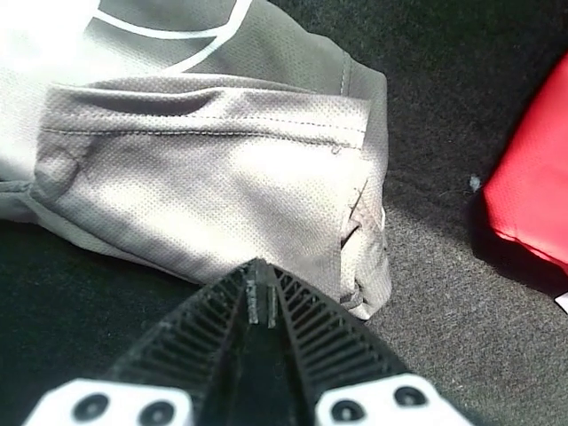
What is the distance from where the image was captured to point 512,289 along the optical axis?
0.207 m

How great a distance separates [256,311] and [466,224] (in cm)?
12.8

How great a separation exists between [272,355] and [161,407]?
0.457 ft

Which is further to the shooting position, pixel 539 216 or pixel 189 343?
pixel 539 216

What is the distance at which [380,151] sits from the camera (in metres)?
0.161

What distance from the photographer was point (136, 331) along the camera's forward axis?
7.90 inches

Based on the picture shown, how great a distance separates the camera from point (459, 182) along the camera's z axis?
0.646 ft

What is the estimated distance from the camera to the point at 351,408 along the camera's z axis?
75 mm

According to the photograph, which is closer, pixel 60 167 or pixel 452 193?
pixel 60 167

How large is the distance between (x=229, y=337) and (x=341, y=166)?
0.082 meters

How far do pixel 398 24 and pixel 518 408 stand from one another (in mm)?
211

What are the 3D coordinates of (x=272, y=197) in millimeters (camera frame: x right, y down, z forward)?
(-3, -4, 159)

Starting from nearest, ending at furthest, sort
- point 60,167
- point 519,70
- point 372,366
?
point 372,366, point 60,167, point 519,70

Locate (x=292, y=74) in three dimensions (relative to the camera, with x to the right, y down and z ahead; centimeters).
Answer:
(0.5, -5.3, 15.9)

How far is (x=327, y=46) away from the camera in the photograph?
16.2 centimetres

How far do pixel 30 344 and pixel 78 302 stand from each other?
0.108 ft

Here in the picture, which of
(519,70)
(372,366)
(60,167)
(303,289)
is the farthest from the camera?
(519,70)

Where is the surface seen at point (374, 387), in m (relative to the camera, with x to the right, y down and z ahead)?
(0.018, 0.034, 0.077)

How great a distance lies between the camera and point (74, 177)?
0.155 m

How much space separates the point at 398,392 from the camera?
76mm

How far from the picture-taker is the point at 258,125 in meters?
0.155

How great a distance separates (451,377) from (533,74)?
0.515 ft

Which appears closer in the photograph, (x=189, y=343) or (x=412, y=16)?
(x=189, y=343)
